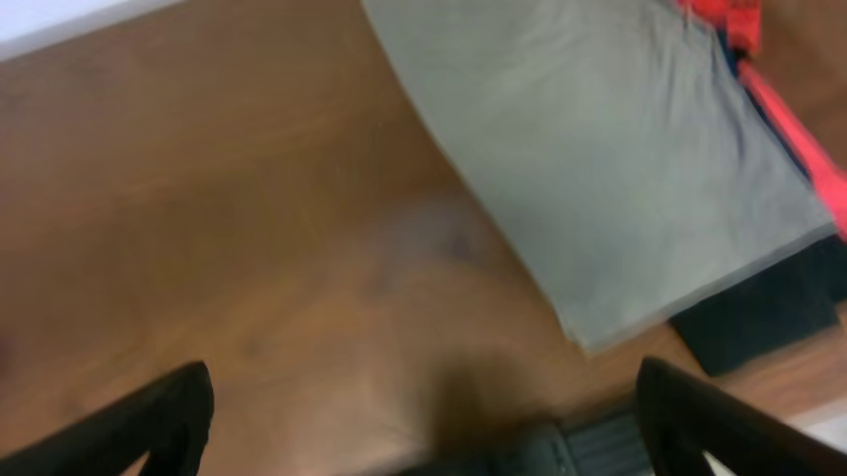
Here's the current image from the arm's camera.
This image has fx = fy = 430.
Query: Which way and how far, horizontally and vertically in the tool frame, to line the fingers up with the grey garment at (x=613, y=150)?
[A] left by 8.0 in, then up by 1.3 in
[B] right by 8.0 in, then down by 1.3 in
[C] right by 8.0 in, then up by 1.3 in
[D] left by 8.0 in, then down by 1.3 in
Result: B
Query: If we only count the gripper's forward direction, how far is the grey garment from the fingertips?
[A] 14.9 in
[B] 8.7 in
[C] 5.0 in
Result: A
